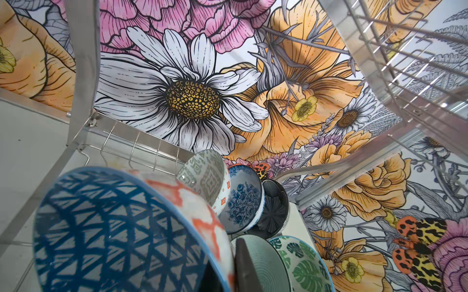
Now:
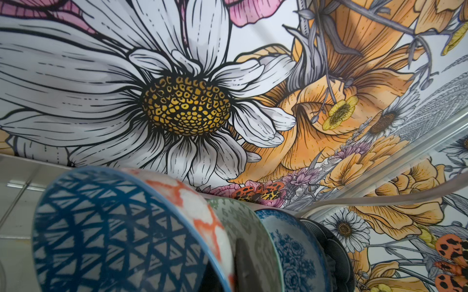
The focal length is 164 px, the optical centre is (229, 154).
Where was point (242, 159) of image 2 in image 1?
[231, 140]
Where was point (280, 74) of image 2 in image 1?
[251, 80]
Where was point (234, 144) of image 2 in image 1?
[225, 127]
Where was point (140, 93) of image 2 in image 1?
[165, 90]
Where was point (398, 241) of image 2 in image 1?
[368, 222]
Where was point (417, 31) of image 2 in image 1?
[350, 52]
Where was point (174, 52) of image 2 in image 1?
[184, 67]
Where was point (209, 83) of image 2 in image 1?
[205, 85]
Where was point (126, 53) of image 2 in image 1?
[159, 68]
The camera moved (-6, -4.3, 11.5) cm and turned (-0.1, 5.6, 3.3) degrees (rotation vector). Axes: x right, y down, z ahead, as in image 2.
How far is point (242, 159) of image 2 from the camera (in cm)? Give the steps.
Same point in image 1: (231, 140)
Lens distortion: small
Corrected for the turn = (231, 140) rotated by (0.1, -5.6, -3.3) degrees = (214, 140)
Parallax in x = 214 - 242 = -28 px
Pixels from centre = 214 - 229 = -15 px
Depth = (focal length · move right - pixels from centre · move ahead) / parallax = (164 · (-6) - (-15) · 11.5) / (-28) = (-984 - (-172.5)) / (-28) = -811.5 / (-28) = 29.0 cm
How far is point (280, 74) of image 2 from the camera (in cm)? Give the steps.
Same point in image 1: (251, 80)
Lens distortion: small, but non-square pixels can throw off triangulation
Estimated depth ≈ 20.4 cm
